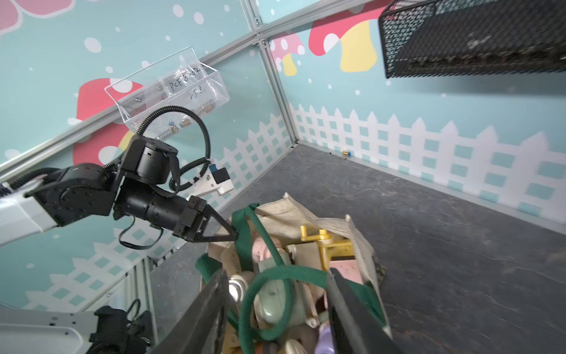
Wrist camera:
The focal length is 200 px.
Relative to my gripper, is the yellow sharpener at 331,248 on the left or the right?
Right
In gripper-forward terms, how far away is the yellow sharpener at 331,248 from the tips, in inches? Roughly is fine. Spell it out.
Seven inches
